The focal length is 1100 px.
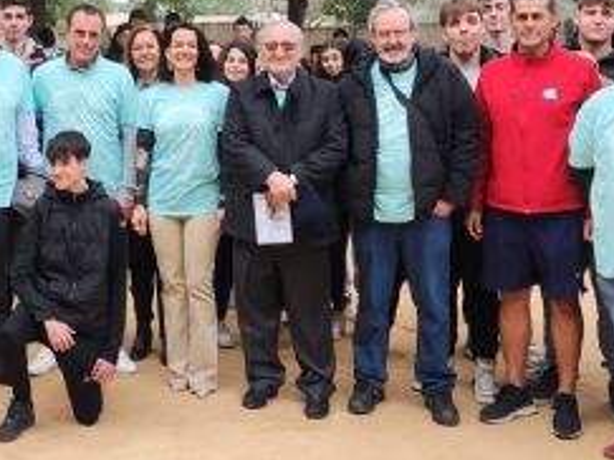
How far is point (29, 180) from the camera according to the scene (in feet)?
18.4

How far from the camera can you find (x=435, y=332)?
524cm

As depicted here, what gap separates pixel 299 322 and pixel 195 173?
858 millimetres

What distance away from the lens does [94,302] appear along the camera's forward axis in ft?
16.0

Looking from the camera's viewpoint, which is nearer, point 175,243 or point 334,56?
point 175,243

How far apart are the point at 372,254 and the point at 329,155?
0.51 metres

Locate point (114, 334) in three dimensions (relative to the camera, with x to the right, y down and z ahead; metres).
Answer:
(-0.89, 0.49, 5.05)

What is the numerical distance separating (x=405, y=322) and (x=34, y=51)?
192 inches

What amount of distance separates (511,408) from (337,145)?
1.44m

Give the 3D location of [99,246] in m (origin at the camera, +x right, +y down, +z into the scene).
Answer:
(-0.94, 0.08, 4.91)

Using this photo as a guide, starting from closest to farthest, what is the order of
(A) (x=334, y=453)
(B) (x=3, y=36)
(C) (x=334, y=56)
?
(A) (x=334, y=453)
(B) (x=3, y=36)
(C) (x=334, y=56)

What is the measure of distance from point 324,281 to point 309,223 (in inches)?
13.5

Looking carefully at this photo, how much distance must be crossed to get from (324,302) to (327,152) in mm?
728

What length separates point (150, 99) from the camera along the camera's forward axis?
5.34 meters

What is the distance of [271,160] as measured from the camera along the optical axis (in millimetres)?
5060

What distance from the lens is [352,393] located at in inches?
216

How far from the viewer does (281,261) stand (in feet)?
17.2

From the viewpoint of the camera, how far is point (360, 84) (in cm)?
512

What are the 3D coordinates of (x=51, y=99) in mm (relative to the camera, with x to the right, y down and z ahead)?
(-1306, -664, 5493)

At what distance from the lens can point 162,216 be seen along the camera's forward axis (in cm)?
535

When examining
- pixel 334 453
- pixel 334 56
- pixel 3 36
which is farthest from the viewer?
pixel 334 56

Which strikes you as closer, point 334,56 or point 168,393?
point 168,393
